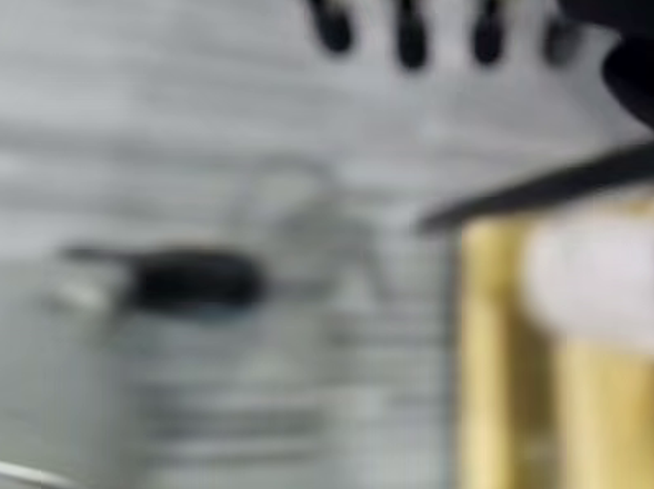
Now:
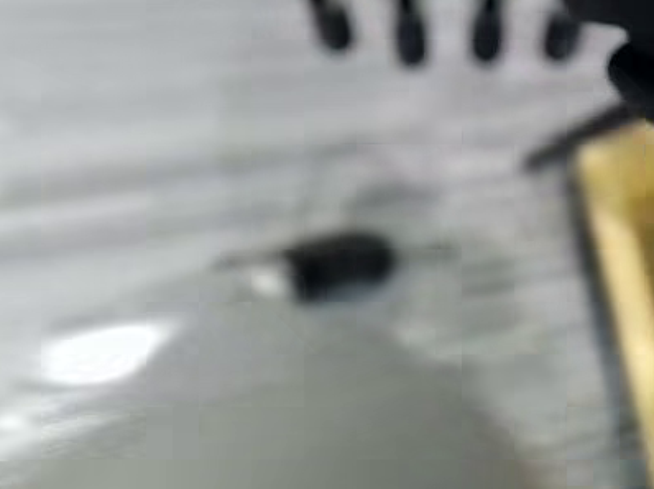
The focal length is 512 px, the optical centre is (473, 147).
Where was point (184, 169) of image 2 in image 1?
[62, 148]
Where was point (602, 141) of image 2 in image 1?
[490, 221]
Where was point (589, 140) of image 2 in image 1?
[479, 217]
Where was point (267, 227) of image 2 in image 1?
[132, 227]
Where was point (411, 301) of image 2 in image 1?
[264, 337]
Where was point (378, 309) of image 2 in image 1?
[227, 339]
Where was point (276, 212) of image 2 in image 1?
[147, 214]
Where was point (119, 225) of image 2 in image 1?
out of view
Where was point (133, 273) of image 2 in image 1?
out of view
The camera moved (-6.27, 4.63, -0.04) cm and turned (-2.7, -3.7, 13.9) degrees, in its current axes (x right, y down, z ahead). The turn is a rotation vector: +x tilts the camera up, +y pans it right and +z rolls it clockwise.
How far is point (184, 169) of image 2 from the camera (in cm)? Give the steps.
In image 1: (62, 148)
Lens distortion: small
With the camera's turn undone = (62, 148) rotated by (2.7, 3.7, -13.9) degrees = (123, 215)
Parallax in x = 123 − 184 = -61 px
Pixels from centre = 123 − 473 = -350 px
Depth = (focal length × move right − pixels from centre × move ahead) / parallax = (512 × (-6.27) − (-350) × (-0.04)) / (-61) = (-3210.24 − 14) / (-61) = -3224.24 / (-61) = 52.9 cm
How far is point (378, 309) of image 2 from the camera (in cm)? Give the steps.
In image 1: (227, 339)
Lens distortion: small
With the camera's turn undone = (227, 339) rotated by (2.7, 3.7, -13.9) degrees = (318, 355)
Parallax in x = 318 − 378 = -60 px
Pixels from centre = 318 − 473 = -155 px
Depth = (focal length × move right − pixels from centre × move ahead) / parallax = (512 × (-6.27) − (-155) × (-0.04)) / (-60) = (-3210.24 − 6.2) / (-60) = -3216.44 / (-60) = 53.6 cm
